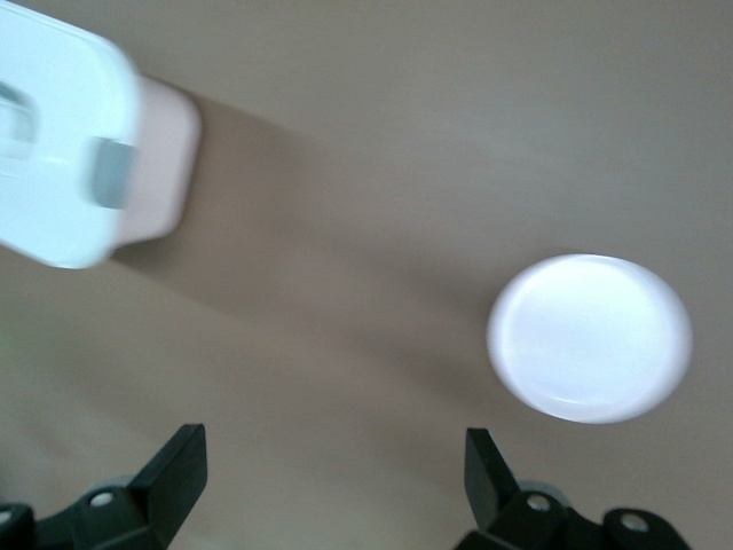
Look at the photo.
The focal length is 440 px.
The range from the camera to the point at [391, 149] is 508mm.
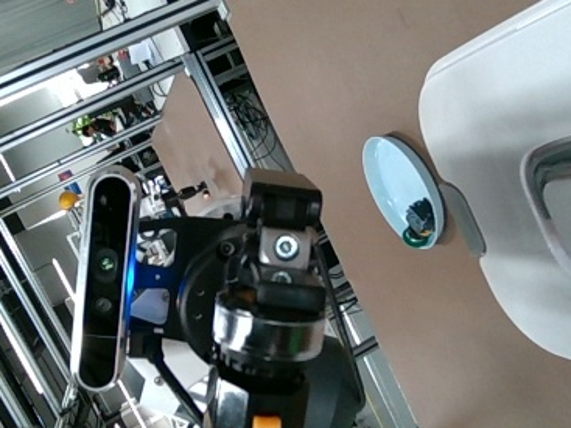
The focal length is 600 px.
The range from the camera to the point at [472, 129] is 411mm.
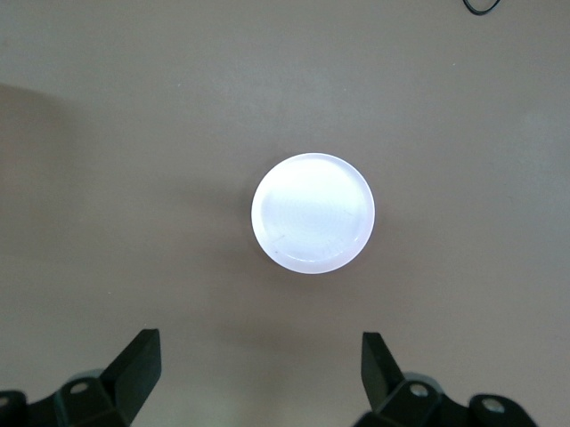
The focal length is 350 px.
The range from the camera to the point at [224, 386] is 590mm.
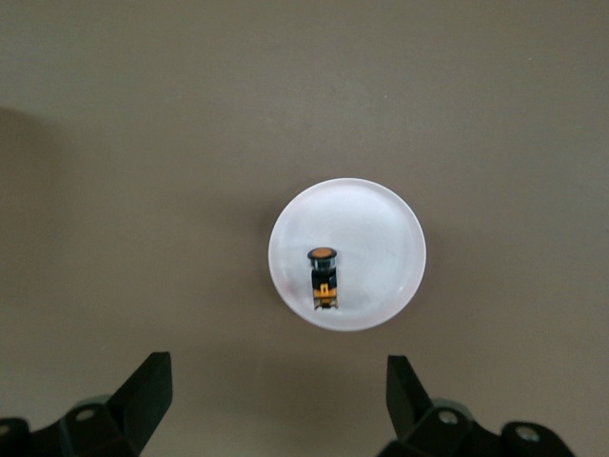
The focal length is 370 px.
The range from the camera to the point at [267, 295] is 462mm.
